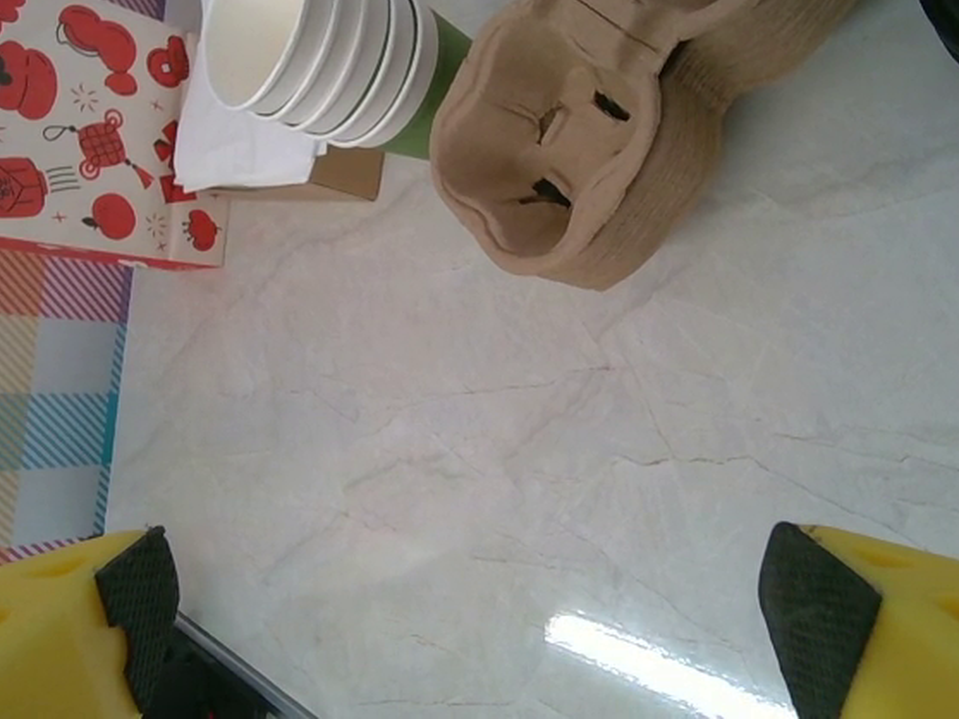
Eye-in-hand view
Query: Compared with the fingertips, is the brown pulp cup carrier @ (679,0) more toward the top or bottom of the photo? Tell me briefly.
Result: The brown pulp cup carrier @ (679,0) is closer to the top edge than the fingertips.
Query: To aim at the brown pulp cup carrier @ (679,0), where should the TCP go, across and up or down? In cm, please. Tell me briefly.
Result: Approximately 8.2 cm to the right and 6.5 cm up.
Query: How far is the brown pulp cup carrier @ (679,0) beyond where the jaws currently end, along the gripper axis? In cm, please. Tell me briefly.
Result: Still 21.3 cm.
